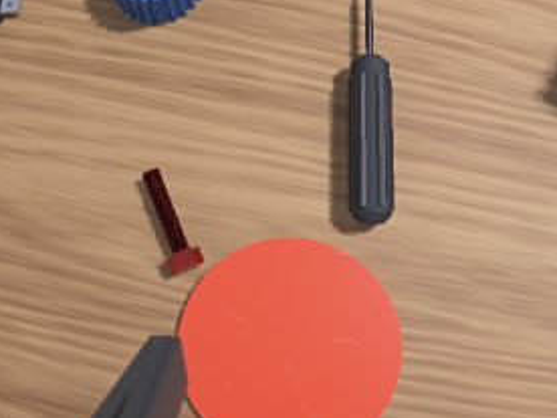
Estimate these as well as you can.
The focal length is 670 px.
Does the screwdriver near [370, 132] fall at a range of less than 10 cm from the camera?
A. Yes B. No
B
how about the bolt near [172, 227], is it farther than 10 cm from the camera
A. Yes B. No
A
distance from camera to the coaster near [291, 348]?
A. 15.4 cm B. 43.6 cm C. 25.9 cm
C
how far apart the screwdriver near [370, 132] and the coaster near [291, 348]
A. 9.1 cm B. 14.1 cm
A
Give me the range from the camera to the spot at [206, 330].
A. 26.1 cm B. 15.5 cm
A
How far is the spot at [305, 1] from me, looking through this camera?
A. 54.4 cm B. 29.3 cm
B
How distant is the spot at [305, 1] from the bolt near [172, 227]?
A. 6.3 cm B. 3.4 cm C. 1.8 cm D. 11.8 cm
D
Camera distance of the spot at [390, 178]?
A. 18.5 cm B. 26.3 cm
B
